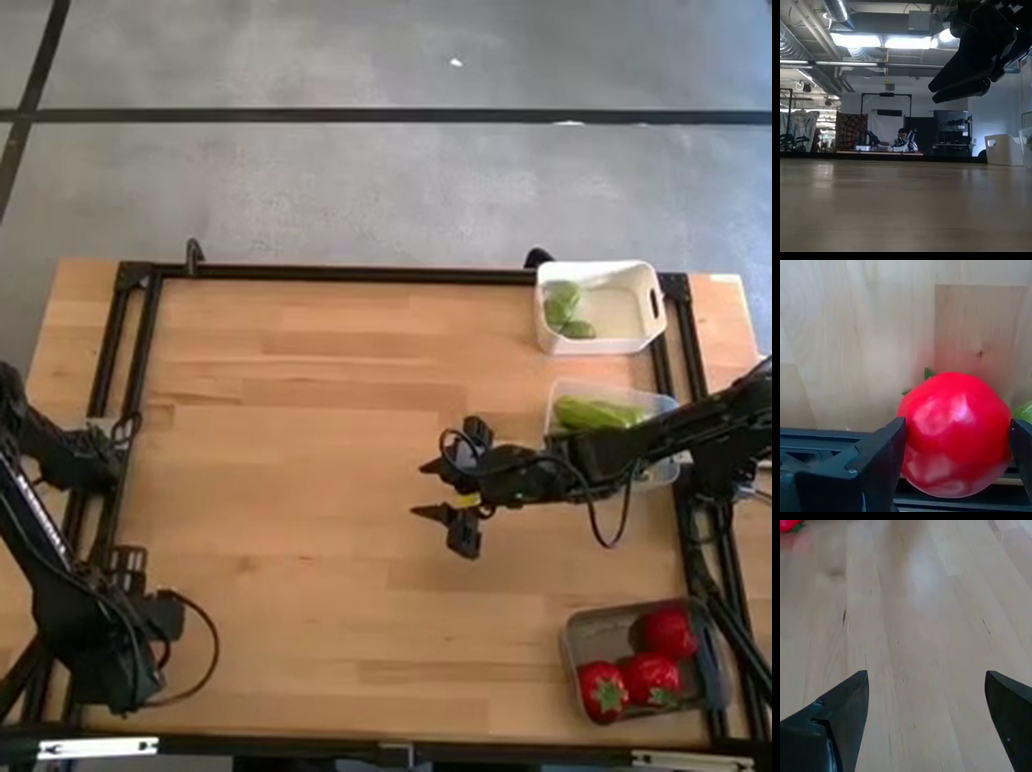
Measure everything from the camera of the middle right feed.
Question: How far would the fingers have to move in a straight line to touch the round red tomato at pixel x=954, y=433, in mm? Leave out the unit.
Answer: 8

